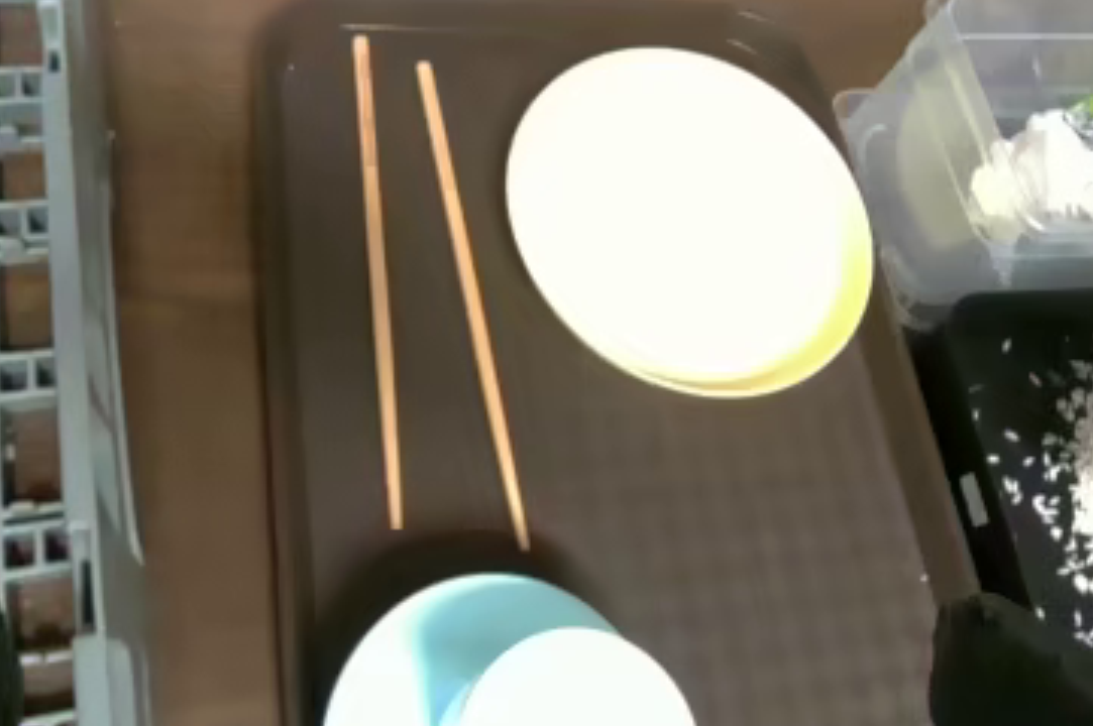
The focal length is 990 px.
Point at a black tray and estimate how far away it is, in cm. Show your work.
Location: (746, 527)
Opposite edges: (271, 421), (922, 411)
Apparent size = √((922 - 271)² + (421 - 411)²) = 651 px
Real size ≈ 30.2 cm
Distance = focal length × real size / apparent size = 990 × 30.2 / 651 = 45.9 cm
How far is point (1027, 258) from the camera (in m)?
0.433
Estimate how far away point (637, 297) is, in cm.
46.0
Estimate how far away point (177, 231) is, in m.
0.431
